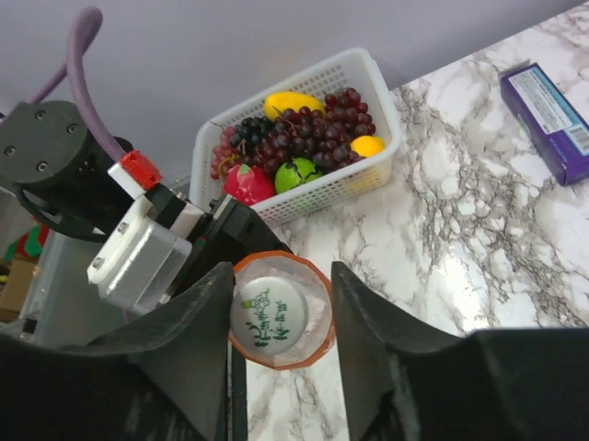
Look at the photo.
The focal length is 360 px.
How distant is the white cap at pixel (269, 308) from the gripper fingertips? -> 1.9 cm
